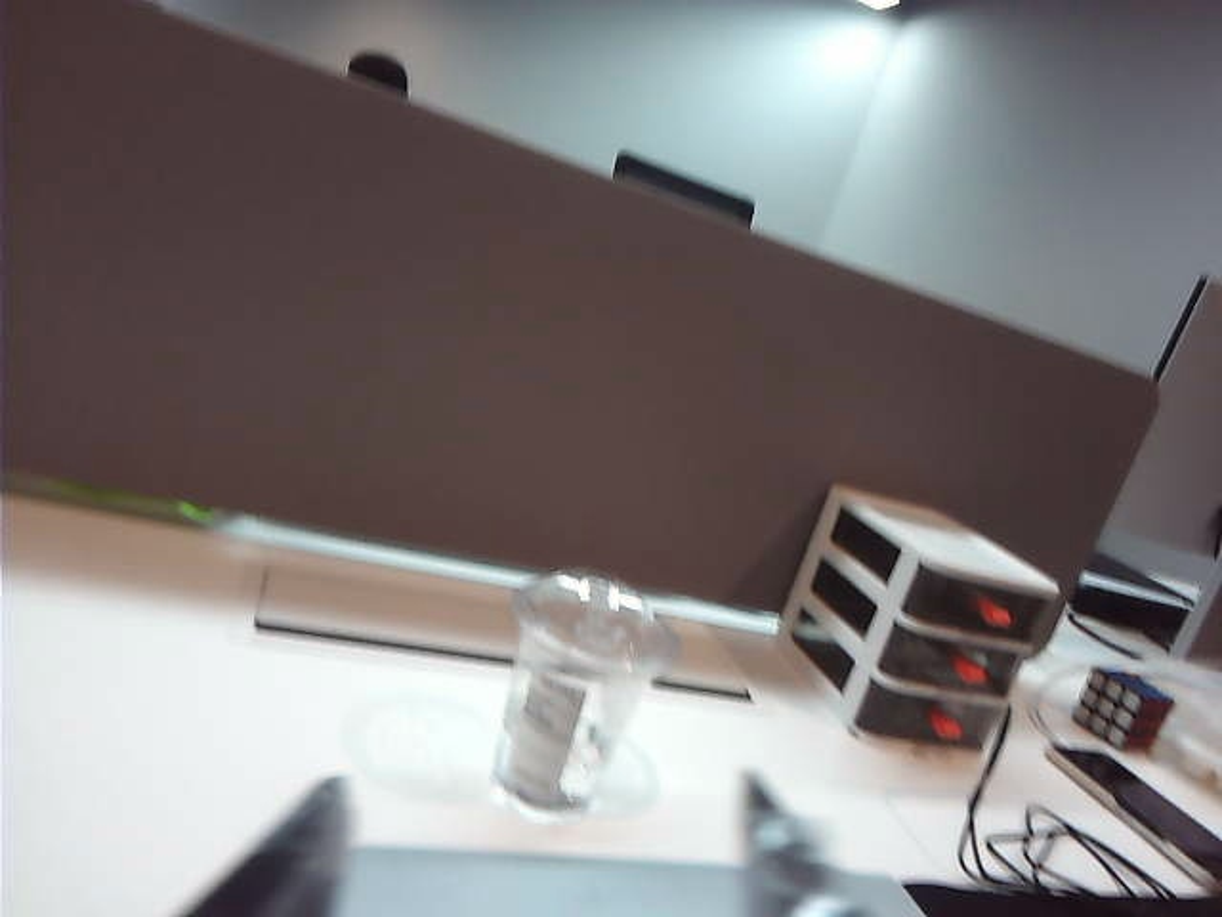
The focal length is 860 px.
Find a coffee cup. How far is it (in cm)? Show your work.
Location: (568, 698)
Opposite edges: (570, 810), (599, 575)
Size in pixels = √((599 − 570)² + (810 − 575)²) = 237 px
Physical size ≈ 12.9 cm
Distance from the camera = focal length × physical size / size in pixels = 860 × 12.9 / 237 = 46.8 cm
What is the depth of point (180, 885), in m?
0.355
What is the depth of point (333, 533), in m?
0.690
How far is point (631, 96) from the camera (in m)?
3.906
